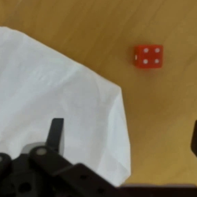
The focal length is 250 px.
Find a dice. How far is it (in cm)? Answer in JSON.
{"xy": [148, 57], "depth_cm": 16.5}
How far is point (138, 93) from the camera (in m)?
0.182
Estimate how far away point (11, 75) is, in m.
0.170
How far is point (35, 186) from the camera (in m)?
0.116
